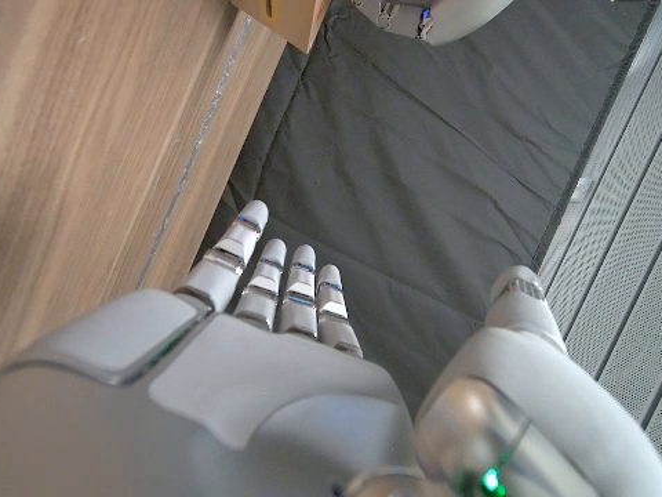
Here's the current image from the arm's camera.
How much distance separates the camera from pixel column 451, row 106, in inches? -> Depth: 30.6 inches.
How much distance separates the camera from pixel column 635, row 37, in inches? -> Depth: 34.5 inches.
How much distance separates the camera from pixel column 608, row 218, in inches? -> Depth: 61.3 inches.
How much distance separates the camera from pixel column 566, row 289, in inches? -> Depth: 62.6 inches.
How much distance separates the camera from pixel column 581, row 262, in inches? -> Depth: 62.4 inches.
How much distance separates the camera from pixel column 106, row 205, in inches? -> Depth: 10.0 inches.
